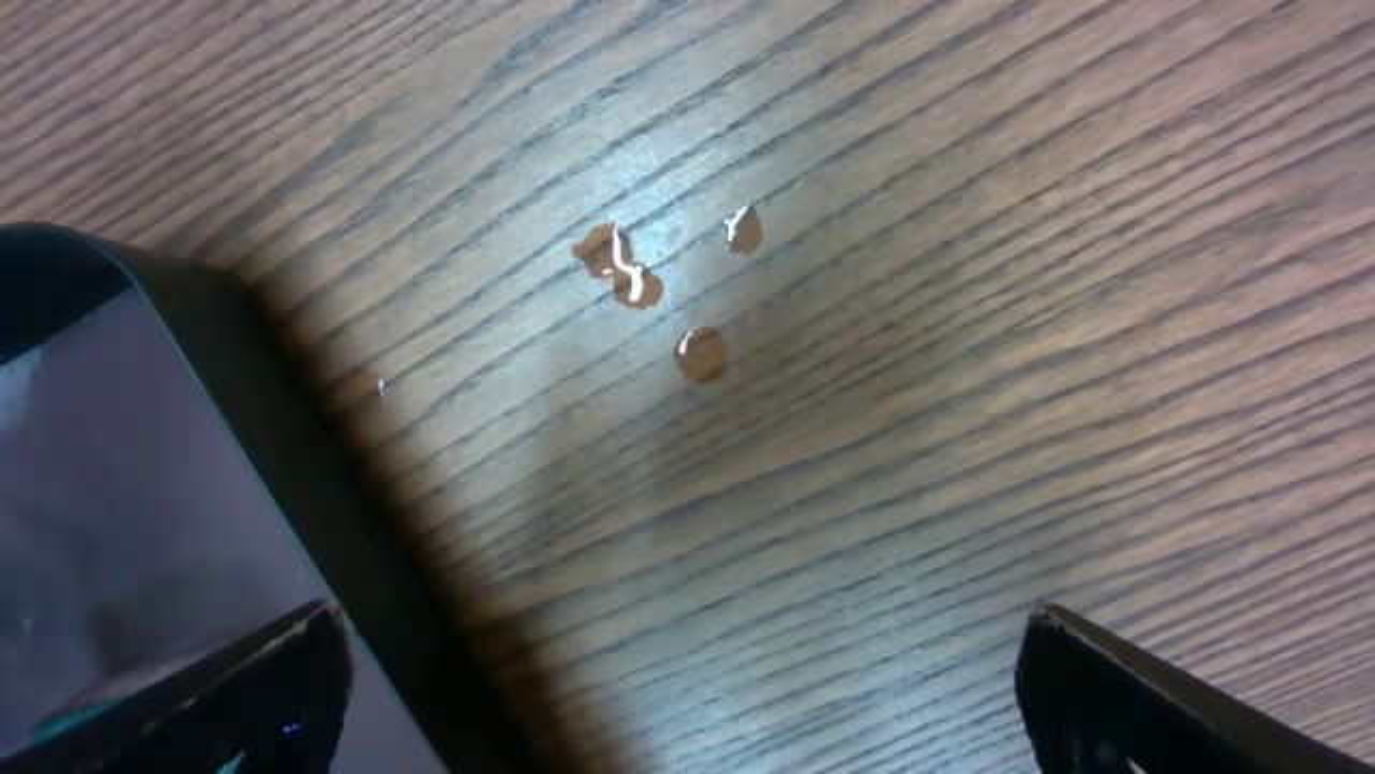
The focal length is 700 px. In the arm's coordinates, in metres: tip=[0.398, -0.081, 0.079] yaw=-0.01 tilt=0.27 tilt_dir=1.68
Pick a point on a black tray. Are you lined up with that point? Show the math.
Black tray: pixel (129, 450)
Going straight down, the gripper lands at: (694, 470)
Gap right in the image: about -0.148 m
Gap up in the image: about 0.004 m
Image right, in the arm's axes = (cos(yaw), sin(yaw)) = (cos(-0.01), sin(-0.01)) = (1.000, -0.010)
Image up, in the arm's axes = (-sin(yaw), cos(yaw)) = (0.010, 1.000)
Move = gap right * image right + gap up * image up = -0.148 * (1.000, -0.010) + 0.004 * (0.010, 1.000) = (-0.148, 0.005) m
New position = tip + move = (0.398, -0.081) + (-0.148, 0.005) = (0.250, -0.076) m
Length of the move = sqrt((-0.148)^2 + 0.005^2) = 0.148 m
Lined up (within 0.02 m)? 0.148 >= 0.02, so no
